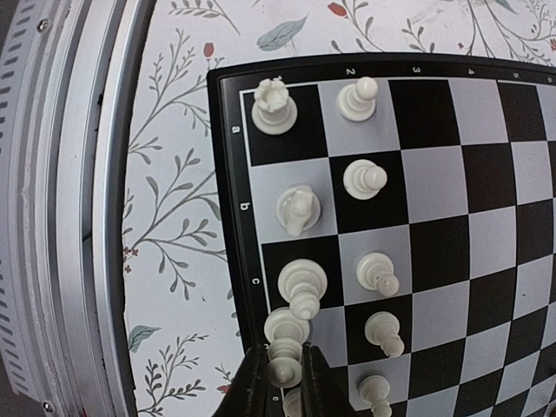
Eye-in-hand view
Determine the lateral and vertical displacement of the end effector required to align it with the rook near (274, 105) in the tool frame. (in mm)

left by 3 / up by 77

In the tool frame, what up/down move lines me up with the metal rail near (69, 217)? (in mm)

up by 22

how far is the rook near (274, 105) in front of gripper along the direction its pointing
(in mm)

34

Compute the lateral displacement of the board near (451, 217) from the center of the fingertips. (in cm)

right by 7.5

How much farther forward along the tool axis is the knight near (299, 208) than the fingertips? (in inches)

1.4

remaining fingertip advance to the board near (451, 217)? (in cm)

4.1

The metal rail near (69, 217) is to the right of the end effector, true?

no

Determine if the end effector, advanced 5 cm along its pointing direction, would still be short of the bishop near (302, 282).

no

